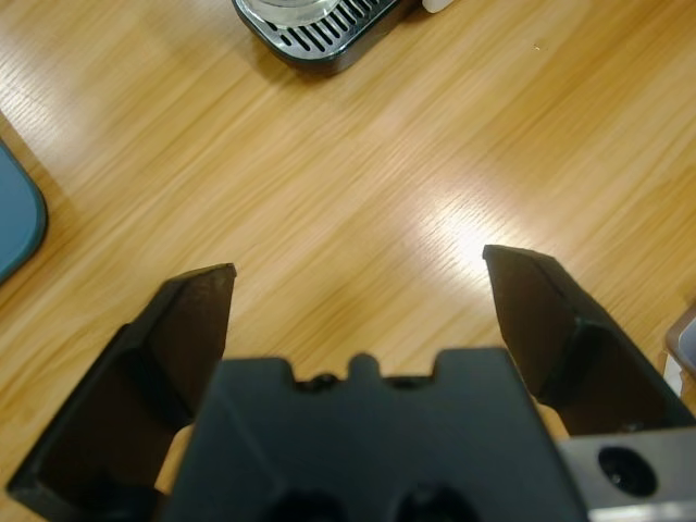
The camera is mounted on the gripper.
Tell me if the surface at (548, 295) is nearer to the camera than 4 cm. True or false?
false
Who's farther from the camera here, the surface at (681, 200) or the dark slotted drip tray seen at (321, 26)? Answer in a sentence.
Between the surface at (681, 200) and the dark slotted drip tray seen at (321, 26), the object deeper in the scene is the surface at (681, 200).
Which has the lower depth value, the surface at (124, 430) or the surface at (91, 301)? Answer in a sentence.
Looking at the surface at (124, 430) and the surface at (91, 301), the camera sits closer to the surface at (124, 430).
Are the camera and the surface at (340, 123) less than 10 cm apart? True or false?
false
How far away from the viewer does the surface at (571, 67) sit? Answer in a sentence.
The camera sees the surface at (571, 67) at a depth of 22 cm.
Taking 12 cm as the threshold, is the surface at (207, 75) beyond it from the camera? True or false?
true
